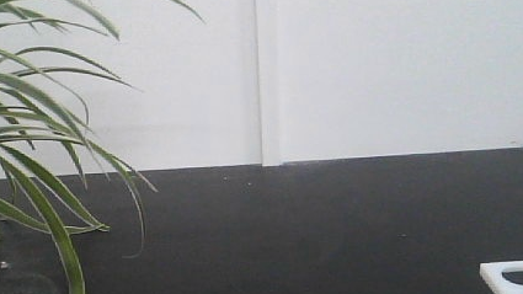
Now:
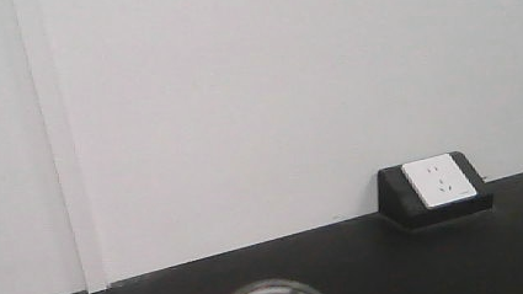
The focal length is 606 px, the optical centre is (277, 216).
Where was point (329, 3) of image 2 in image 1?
out of view
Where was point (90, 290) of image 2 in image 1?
[265, 164]
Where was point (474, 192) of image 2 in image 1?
out of view
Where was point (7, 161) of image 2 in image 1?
[217, 26]
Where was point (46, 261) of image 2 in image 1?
[231, 129]
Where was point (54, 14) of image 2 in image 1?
out of view
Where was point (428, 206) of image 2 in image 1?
out of view
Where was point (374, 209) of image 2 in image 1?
out of view
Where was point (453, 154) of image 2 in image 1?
out of view
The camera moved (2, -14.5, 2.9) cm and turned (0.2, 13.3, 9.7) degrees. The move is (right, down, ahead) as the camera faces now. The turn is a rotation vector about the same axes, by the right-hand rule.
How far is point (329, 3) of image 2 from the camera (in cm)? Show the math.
In image 1: out of view, so can't triangulate
Depth ≈ 79.9 cm
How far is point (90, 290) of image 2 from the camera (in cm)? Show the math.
In image 1: (265, 164)
Lens distortion: small
Without the rotation = (265, 164) rotated by (-0.2, -13.3, -9.7) degrees = (113, 179)
Disparity in y = 179 − 290 = -111 px
Pixels from centre = 179 − 216 = -37 px
Depth = (focal length × move down − pixels from centre × move ahead) ÷ disparity = (606 × (-14.5) − (-37) × 2.9) ÷ (-111) = (-8787 − (-107.3)) ÷ (-111) = -8679.7 ÷ (-111) = 78.2 cm
